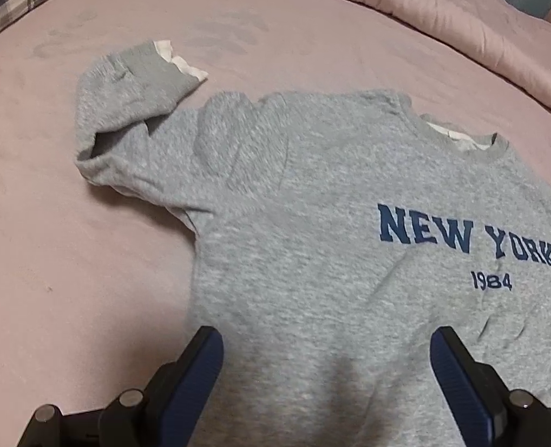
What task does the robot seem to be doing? It seems to be folding or straightening out a piece of clothing.
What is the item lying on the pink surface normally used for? Wearing on the upper body
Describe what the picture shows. A grey long-sleeved top with "NEW YORK 1984" in dark blue letters lies on a pink fabric surface, with two dark gripper fingers at the bottom of the view.
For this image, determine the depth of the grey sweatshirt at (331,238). Approx. 0.217 m.
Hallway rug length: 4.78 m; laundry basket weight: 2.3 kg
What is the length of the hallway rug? The hallway rug is 4.78 m long.
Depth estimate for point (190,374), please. Approx. 0.082 m.
